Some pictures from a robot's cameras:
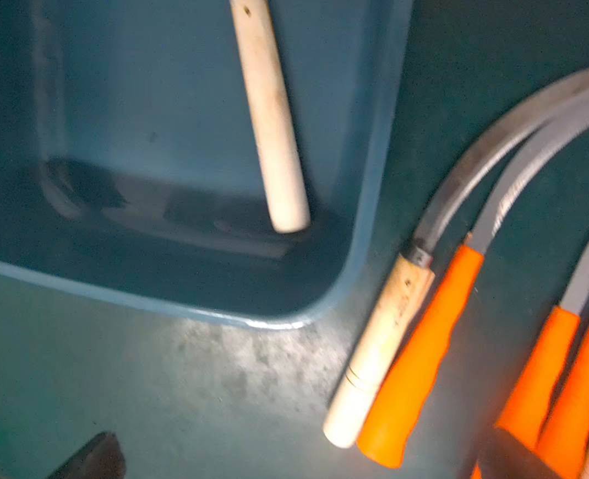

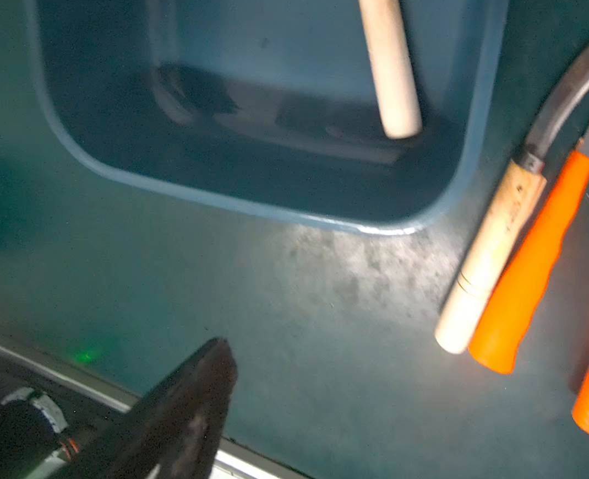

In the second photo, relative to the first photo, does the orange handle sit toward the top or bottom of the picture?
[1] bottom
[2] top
[2]

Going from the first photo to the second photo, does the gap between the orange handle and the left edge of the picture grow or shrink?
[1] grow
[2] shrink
[1]

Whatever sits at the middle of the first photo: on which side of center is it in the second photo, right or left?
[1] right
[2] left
[1]

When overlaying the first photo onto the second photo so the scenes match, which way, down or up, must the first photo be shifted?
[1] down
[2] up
[2]

